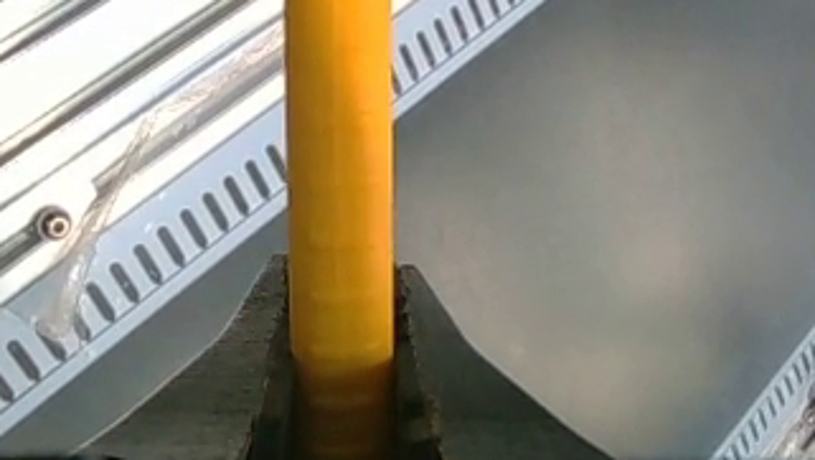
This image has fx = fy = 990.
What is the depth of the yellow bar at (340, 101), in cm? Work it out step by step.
Real span ~ 1.0 cm
Edge pixels: (288, 101), (390, 101)
Span in pixels = 390 - 288 = 102 px
Distance = focal length * real span / span in pixels = 990 * 1.0 / 102 = 9.7 cm
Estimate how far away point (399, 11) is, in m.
0.43
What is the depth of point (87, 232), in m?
0.35
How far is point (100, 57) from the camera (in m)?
0.35
